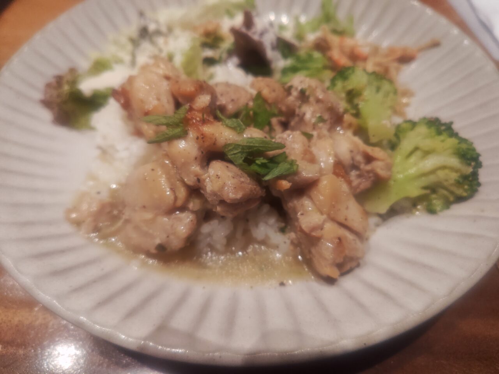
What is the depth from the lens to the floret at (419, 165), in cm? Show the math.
Edges: (360, 195), (473, 195)
Physical size across the view ≈ 4.6 cm
Size in the image = 473 - 360 = 113 px
Focal length ≈ 330 px
Depth = focal length * physical size / size in the image = 330 * 4.6 / 113 = 13.4 cm
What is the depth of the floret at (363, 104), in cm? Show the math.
Edges: (340, 69), (392, 137)
Physical size across the view ≈ 4.0 cm
Size in the image = sqrt((392 - 340)^2 + (137 - 69)^2) = 86 px
Depth = focal length * physical size / size in the image = 330 * 4.0 / 86 = 15.3 cm
